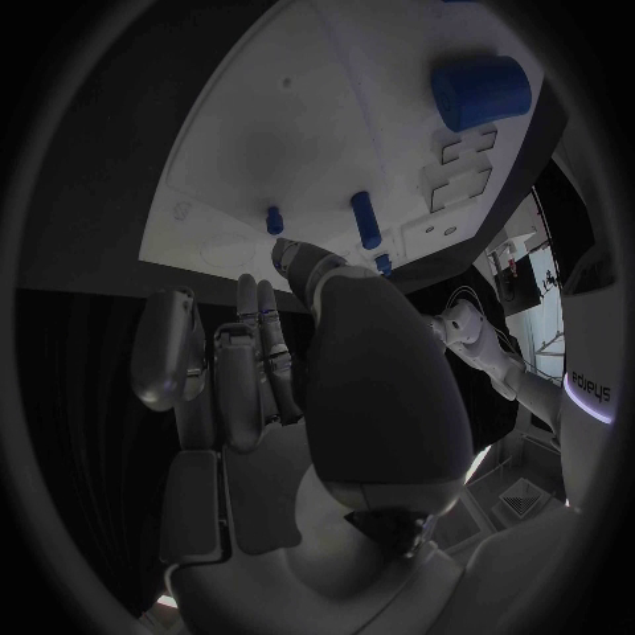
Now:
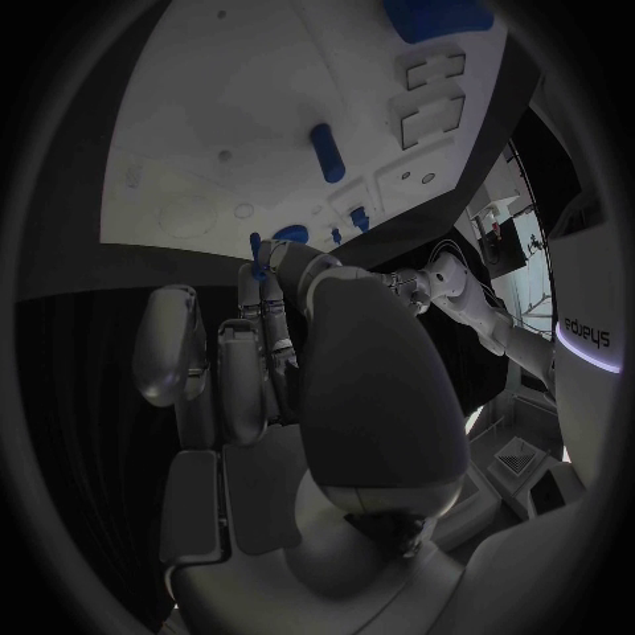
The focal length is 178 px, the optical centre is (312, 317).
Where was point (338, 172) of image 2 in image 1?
[375, 241]
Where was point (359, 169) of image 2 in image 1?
[388, 224]
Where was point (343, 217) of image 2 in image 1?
[368, 261]
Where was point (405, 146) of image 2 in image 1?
[433, 210]
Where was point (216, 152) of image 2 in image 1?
[262, 204]
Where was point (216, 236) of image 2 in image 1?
[250, 268]
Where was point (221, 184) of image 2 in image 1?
[265, 232]
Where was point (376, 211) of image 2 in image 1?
[399, 256]
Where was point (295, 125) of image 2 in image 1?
[339, 191]
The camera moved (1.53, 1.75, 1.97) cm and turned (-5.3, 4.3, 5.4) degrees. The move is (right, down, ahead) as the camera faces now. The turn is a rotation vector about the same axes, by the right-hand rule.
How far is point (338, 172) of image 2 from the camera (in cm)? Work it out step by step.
Same point in image 1: (375, 241)
Lens distortion: too large to triangulate
Estimated depth ≈ 10.4 cm
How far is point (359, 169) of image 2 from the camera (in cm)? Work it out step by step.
Same point in image 1: (388, 224)
Lens distortion: too large to triangulate
Estimated depth ≈ 17.1 cm
